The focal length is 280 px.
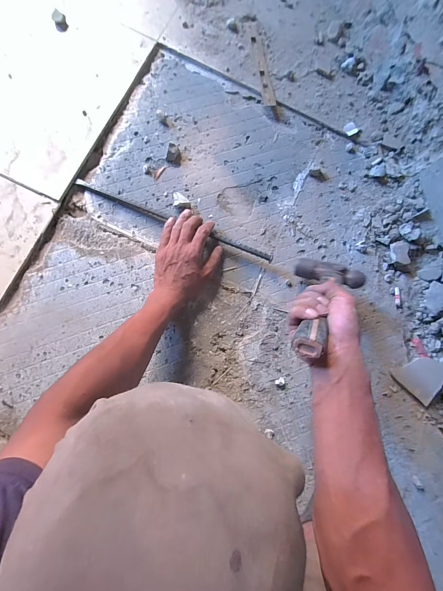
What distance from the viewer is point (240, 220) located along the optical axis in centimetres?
55.7

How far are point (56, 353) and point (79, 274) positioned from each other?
0.143 metres

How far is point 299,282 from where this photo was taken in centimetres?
54.5

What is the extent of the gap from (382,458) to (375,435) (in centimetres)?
2.1

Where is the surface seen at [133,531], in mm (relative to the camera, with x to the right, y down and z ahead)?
(-28, 76, 92)

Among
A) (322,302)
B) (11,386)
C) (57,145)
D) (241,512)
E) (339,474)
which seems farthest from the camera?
(57,145)

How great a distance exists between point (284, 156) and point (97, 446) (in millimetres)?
612

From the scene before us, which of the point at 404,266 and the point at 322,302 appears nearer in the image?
the point at 322,302

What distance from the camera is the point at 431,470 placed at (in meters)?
0.519

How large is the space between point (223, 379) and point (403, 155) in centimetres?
58.6

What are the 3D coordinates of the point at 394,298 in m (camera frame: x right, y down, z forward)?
(0.342, 0.006, 0.561)

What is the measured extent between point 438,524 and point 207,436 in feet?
2.155

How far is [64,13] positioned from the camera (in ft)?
1.842

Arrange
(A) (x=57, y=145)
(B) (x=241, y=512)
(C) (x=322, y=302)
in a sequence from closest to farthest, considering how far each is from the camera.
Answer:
(B) (x=241, y=512) < (C) (x=322, y=302) < (A) (x=57, y=145)

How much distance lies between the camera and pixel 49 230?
516 millimetres

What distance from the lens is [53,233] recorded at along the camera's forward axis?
1.700 ft

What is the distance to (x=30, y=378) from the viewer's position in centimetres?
48.3

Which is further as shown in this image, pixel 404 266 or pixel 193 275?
pixel 404 266

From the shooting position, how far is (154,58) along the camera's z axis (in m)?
0.580

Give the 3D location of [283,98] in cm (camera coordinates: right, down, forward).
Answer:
(12.9, -41.0, 59.3)

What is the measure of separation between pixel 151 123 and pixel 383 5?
0.506m

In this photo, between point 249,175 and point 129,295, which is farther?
point 249,175

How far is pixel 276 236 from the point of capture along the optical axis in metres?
0.559
